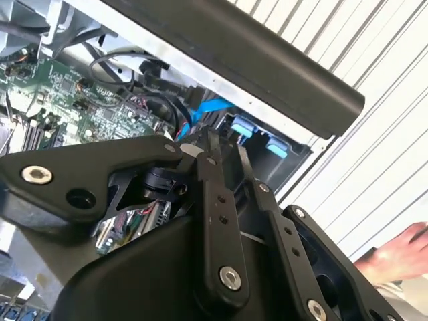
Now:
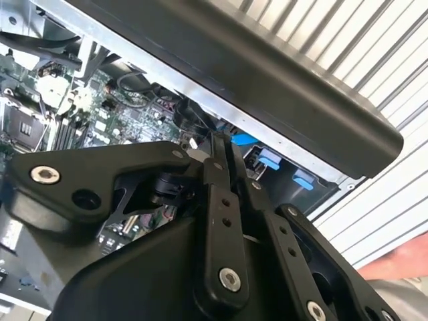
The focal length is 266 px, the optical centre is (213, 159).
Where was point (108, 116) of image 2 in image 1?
[79, 117]
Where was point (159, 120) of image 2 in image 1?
[133, 118]
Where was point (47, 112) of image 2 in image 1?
[14, 116]
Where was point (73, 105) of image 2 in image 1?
[42, 108]
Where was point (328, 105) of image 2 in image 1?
[293, 63]
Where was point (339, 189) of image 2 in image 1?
[311, 152]
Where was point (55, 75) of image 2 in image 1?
[24, 75]
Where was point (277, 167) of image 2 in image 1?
[250, 134]
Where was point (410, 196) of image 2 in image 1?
[381, 188]
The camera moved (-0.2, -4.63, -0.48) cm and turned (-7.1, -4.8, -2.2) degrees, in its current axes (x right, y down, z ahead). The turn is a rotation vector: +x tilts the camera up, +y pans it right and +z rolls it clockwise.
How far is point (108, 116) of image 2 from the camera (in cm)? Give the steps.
Match in image 1: (79, 117)
Lens distortion: small
With the camera's turn undone = (79, 117) rotated by (7.1, 4.8, 2.2) degrees = (105, 80)
Disparity in y = 80 - 116 = -36 px
Pixels from centre = 80 - 159 = -79 px
Depth = (focal length * move down - pixels from centre * move ahead) / disparity = (266 * (-4.63) - (-79) * (-0.48)) / (-36) = (-1231.58 - 37.92) / (-36) = -1269.5 / (-36) = 35.3 cm
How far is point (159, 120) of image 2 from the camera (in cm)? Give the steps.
Match in image 1: (133, 118)
Lens distortion: small
With the camera's turn undone = (133, 118) rotated by (7.1, 4.8, 2.2) degrees = (157, 82)
Disparity in y = 82 - 120 = -38 px
Pixels from centre = 82 - 159 = -77 px
Depth = (focal length * move down - pixels from centre * move ahead) / disparity = (266 * (-4.63) - (-77) * (-0.48)) / (-38) = (-1231.58 - 36.96) / (-38) = -1268.54 / (-38) = 33.4 cm
